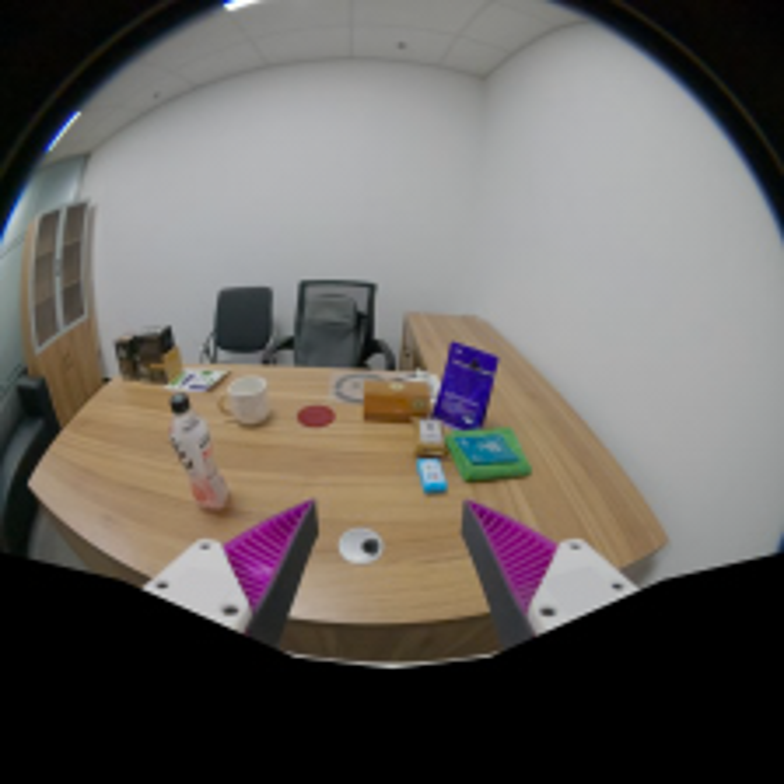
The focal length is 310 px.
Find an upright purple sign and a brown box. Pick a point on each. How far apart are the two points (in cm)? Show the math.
Upright purple sign: at (467, 386), depth ≈ 68.6 cm
Brown box: at (390, 397), depth ≈ 68.6 cm
Gap across the image ≈ 17.7 cm
Depth gap = 68.6 - 68.6 = 0.0 cm
Distance = √(gap across the image² + depth gap²) = √(17.7² + 0.0²) = 17.7 cm
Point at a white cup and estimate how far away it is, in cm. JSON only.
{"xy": [246, 404], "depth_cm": 60.7}
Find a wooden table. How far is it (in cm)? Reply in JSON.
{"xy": [351, 467], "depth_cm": 57.7}
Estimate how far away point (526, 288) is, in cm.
120.0
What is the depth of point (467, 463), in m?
0.567
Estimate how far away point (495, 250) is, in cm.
148.6
